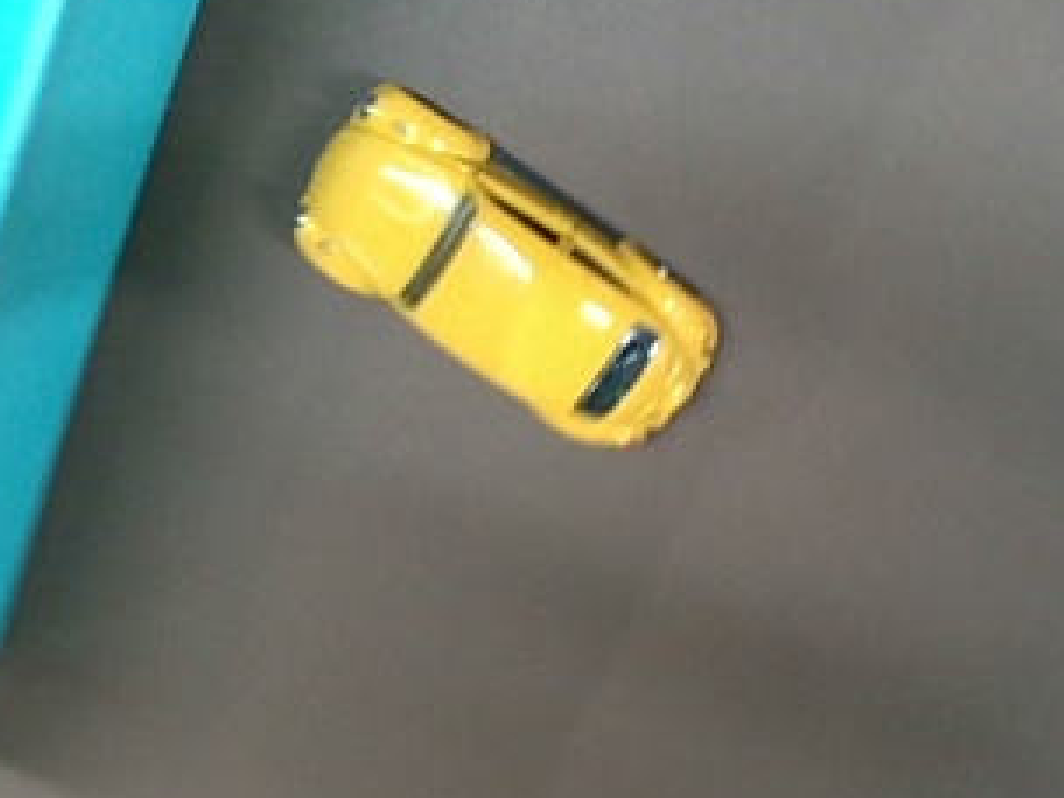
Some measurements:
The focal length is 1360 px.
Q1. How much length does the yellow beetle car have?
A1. 10.4 cm

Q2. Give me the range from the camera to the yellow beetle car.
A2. 31.3 cm

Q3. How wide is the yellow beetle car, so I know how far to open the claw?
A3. 4.6 cm

